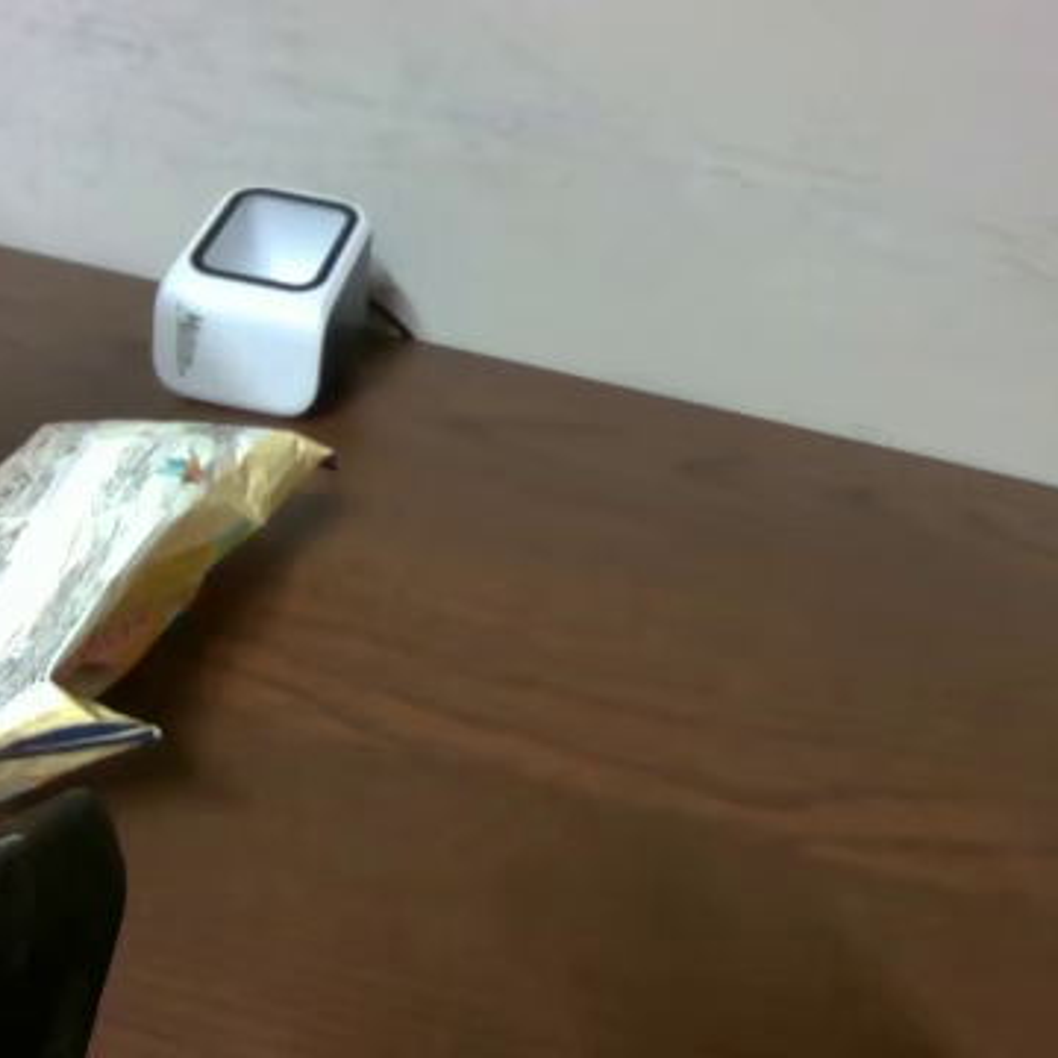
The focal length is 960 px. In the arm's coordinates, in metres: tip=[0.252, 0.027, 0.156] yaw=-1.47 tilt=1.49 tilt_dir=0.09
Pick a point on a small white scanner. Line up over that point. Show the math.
Small white scanner: pixel (263, 295)
Going straight down, the gripper lands: below the image
Error right in the image ≈ -0.160 m
Error up in the image ≈ 0.409 m
Image right, in the arm's axes = (cos(yaw), sin(yaw)) = (cos(-1.47), sin(-1.47)) = (0.101, -0.995)
Image up, in the arm's axes = (-sin(yaw), cos(yaw)) = (0.995, 0.101)
Move = error right · image right + error up · image up = -0.160 · (0.101, -0.995) + 0.409 · (0.995, 0.101) = (0.391, 0.201) m
Target = tip + move = (0.252, 0.027) + (0.391, 0.201) = (0.643, 0.228) m
Distance to move = √(0.391² + 0.201²) = 0.440 m
Lined up before moving (within 0.02 m)? 0.440 ≥ 0.02, so no
